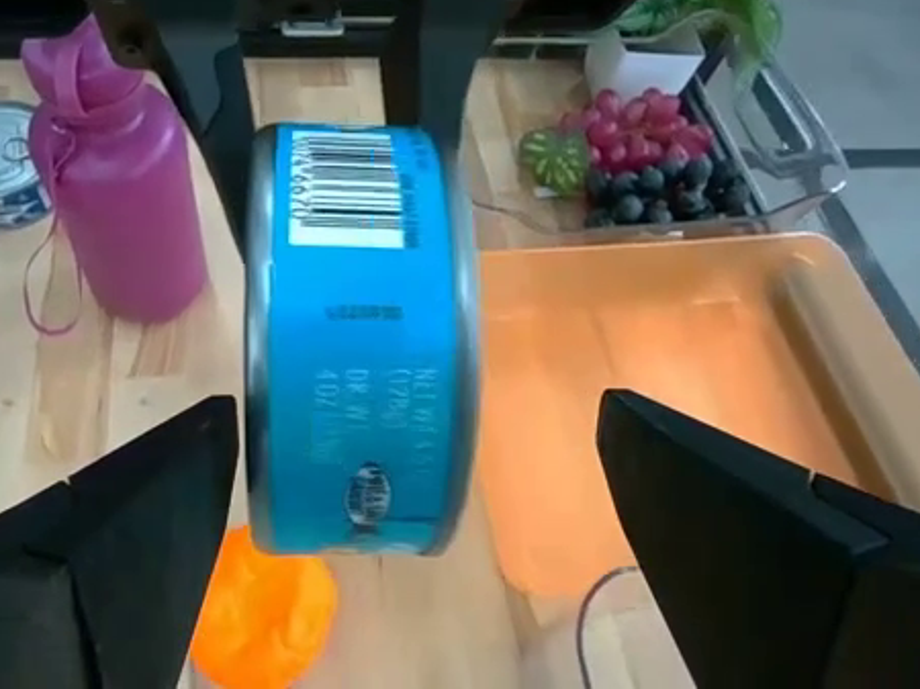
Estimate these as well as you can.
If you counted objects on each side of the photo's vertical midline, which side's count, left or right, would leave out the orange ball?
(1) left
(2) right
(2) right
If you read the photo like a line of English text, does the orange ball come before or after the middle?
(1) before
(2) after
(1) before
